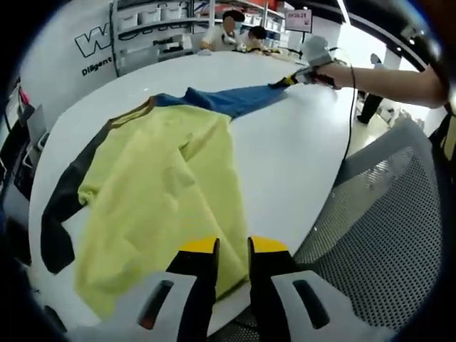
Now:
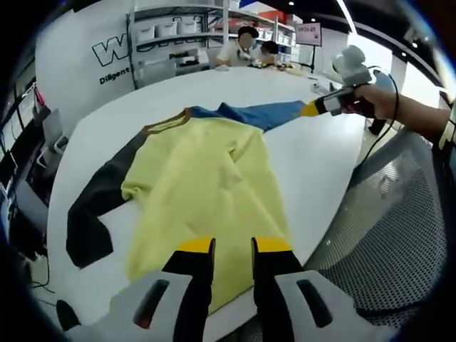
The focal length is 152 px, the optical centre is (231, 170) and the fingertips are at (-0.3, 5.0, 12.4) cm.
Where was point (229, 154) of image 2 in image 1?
[179, 150]
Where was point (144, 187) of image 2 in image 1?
[97, 190]
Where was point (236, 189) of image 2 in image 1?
[185, 189]
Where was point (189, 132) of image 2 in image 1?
[147, 124]
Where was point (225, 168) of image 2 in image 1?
[175, 166]
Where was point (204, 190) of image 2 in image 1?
[150, 194]
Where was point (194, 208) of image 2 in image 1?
[137, 215]
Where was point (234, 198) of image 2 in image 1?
[181, 200]
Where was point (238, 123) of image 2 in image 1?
[203, 111]
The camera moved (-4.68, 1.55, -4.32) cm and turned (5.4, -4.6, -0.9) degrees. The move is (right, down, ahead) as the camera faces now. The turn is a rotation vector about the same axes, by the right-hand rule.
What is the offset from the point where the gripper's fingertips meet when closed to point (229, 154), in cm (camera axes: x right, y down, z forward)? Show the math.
Match in image 1: (179, 150)
Lens distortion: small
Corrected for the turn = (179, 150) rotated by (-5.4, 4.6, 0.9) degrees = (193, 164)
Shift in x = 193 − 229 = -36 px
Pixels from centre = 193 − 231 = -38 px
Depth = (focal length × move right − pixels from centre × move ahead) / shift = (152 × (-4.68) − (-38) × (-4.32)) / (-36) = (-711.36 − 164.16) / (-36) = -875.52 / (-36) = 24.3 cm
Right of the camera = (x − centre x) × depth / focal length = (229 − 231) × 24.3 / 152 = -0.3 cm
Down from the camera = (y − centre y) × depth / focal length = (154 − 170) × 24.3 / 152 = -2.6 cm
Offset = (right, down, depth) − fingertips = (-0.3, -2.6, 24.3) − (-0.3, 5.0, 12.4) = (0.0, -7.6, 11.9) cm
Between the fingers? no
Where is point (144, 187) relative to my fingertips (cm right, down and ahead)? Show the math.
Match in image 1: (97, 190)
Lens distortion: too large to triangulate
Depth by eye ≈ 20.8 cm
Right of the camera ≈ -13.5 cm
Down from the camera ≈ 2.5 cm
Offset = (right, down, depth) − fingertips = (-13.5, 2.5, 20.8) − (-0.3, 5.0, 12.4) = (-13.2, -2.5, 8.4) cm
Between the fingers? no
